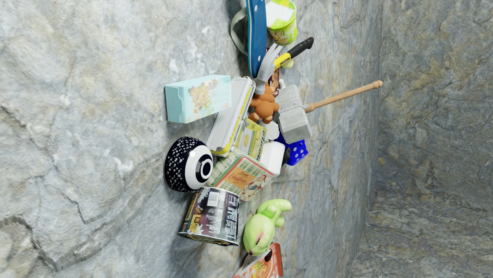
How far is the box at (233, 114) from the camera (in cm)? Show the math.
Edges: (247, 76), (215, 155)
Actual span: about 20.6 cm
Span in pixels = sqrt((247 - 215)^2 + (155 - 76)^2) = 85 px
Focal length: about 350 px
Distance = focal length * actual span / span in pixels = 350 * 20.6 / 85 = 84.8 cm
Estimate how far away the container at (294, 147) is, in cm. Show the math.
Edges: (273, 140), (306, 155)
Actual span: about 11.8 cm
Span in pixels = sqrt((306 - 273)^2 + (155 - 140)^2) = 36 px
Distance = focal length * actual span / span in pixels = 350 * 11.8 / 36 = 114.7 cm
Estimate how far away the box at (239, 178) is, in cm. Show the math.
Edges: (216, 163), (260, 190)
Actual span: about 13.3 cm
Span in pixels = sqrt((260 - 216)^2 + (190 - 163)^2) = 52 px
Distance = focal length * actual span / span in pixels = 350 * 13.3 / 52 = 89.5 cm
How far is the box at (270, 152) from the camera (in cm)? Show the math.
Edges: (272, 121), (273, 176)
Actual span: about 16.7 cm
Span in pixels = sqrt((273 - 272)^2 + (176 - 121)^2) = 55 px
Distance = focal length * actual span / span in pixels = 350 * 16.7 / 55 = 106.3 cm
